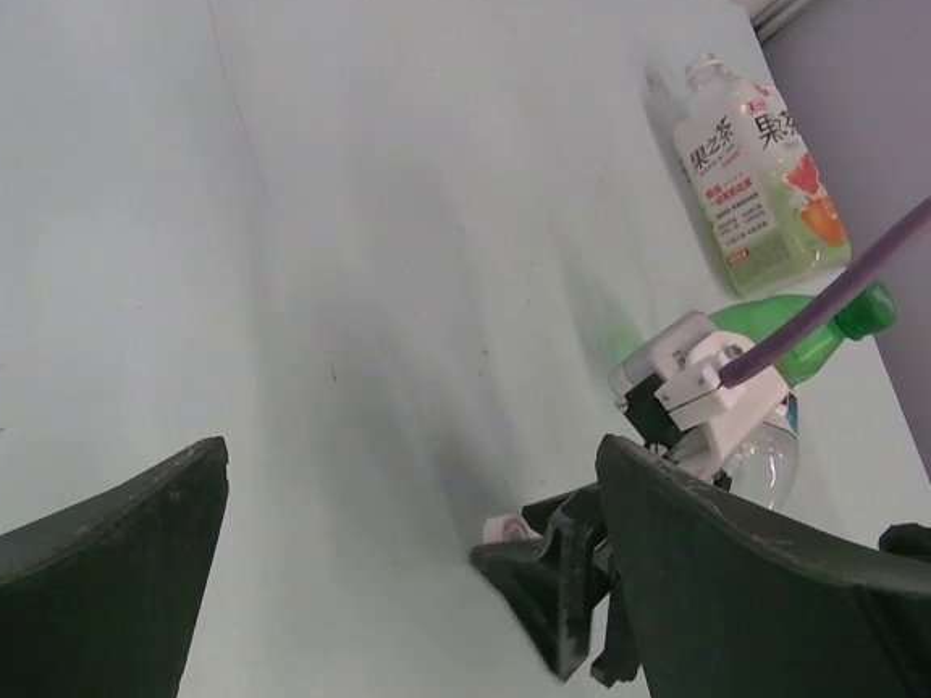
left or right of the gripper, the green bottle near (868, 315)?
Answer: right
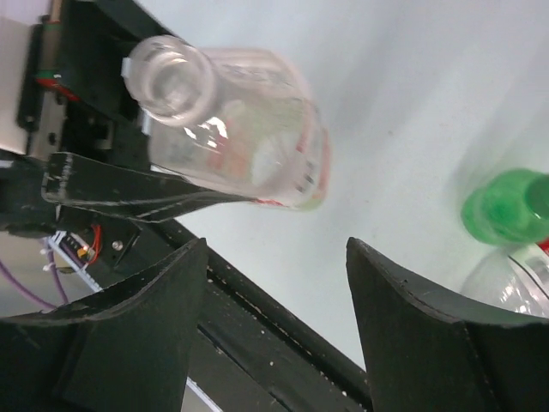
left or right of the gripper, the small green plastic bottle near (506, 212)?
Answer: right
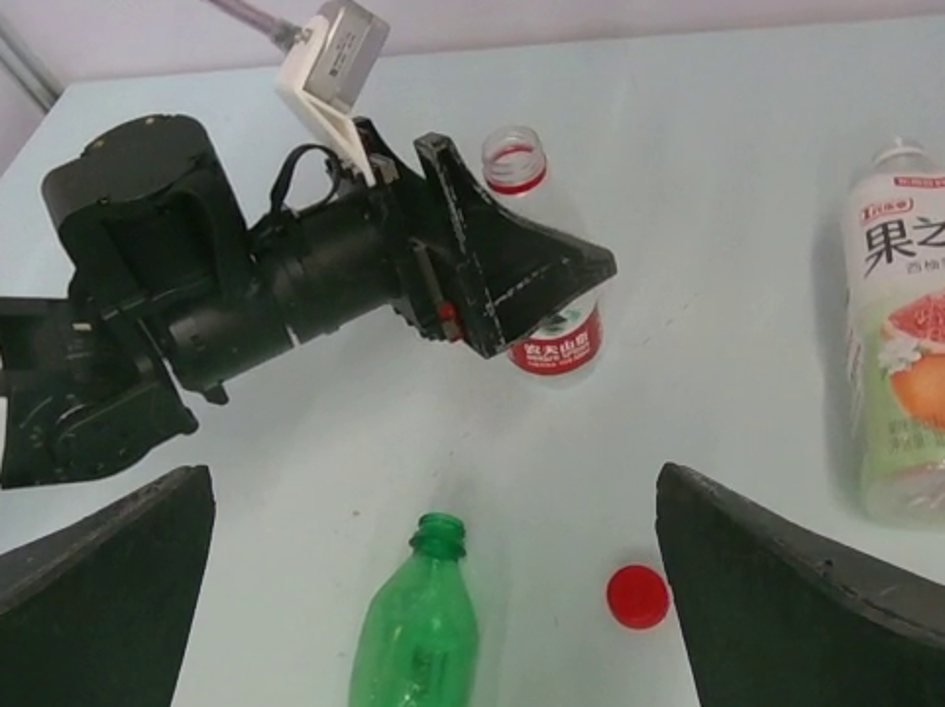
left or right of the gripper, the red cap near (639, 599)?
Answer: right
